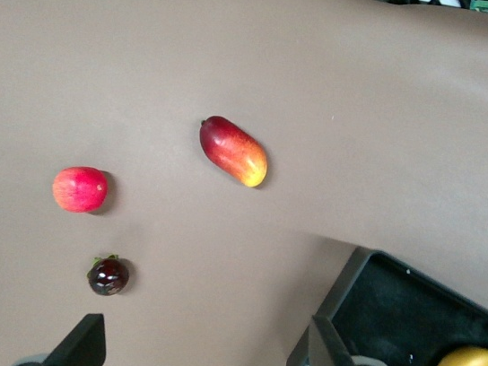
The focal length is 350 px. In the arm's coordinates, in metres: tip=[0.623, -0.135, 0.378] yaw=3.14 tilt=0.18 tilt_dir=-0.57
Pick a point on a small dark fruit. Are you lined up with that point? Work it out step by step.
Small dark fruit: pixel (108, 275)
Going straight down, the gripper lands at: (259, 242)
Error right in the picture ≈ -0.232 m
Error up in the picture ≈ -0.045 m
Picture right, in the arm's axes = (cos(yaw), sin(yaw)) = (cos(3.14), sin(3.14)) = (-1.000, 0.002)
Picture up, in the arm's axes = (-sin(yaw), cos(yaw)) = (-0.002, -1.000)
Move = error right · picture right + error up · picture up = -0.232 · (-1.000, 0.002) + (-0.045) · (-0.002, -1.000) = (0.232, 0.045) m
New position = tip + move = (0.623, -0.135) + (0.232, 0.045) = (0.855, -0.090) m
Length of the move = √(0.232² + 0.045²) = 0.236 m
Lined up (within 0.02 m)? 0.236 ≥ 0.02, so no
